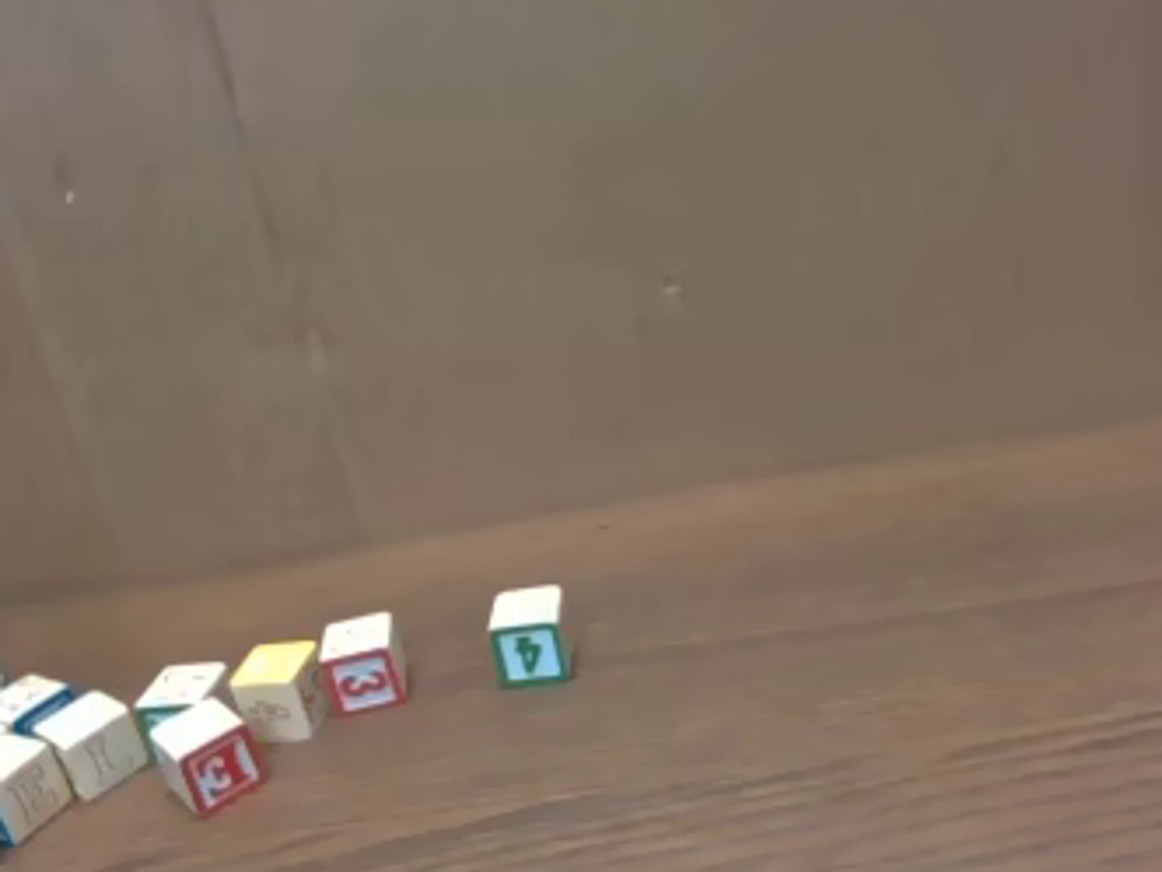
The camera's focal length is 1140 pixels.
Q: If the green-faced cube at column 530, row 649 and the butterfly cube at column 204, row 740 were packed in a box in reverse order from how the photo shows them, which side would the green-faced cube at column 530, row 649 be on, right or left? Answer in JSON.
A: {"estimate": "left"}
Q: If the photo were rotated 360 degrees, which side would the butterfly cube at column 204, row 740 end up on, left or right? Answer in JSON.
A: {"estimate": "left"}
